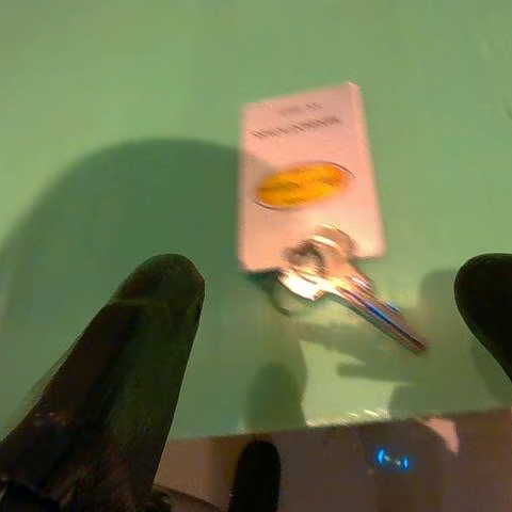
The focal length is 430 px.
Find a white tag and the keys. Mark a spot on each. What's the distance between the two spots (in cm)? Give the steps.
White tag: pixel (304, 172), depth ≈ 15.6 cm
Keys: pixel (338, 280), depth ≈ 13.3 cm
Offset in the image plane ≈ 3.9 cm
Depth offset = 15.6 − 13.3 = 2.3 cm
Total distance = √(offset in the image plane² + depth offset²) = √(3.9² + 2.3²) = 4.5 cm
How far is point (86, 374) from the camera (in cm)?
6.1
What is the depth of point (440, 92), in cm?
16.3
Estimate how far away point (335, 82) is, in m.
0.18
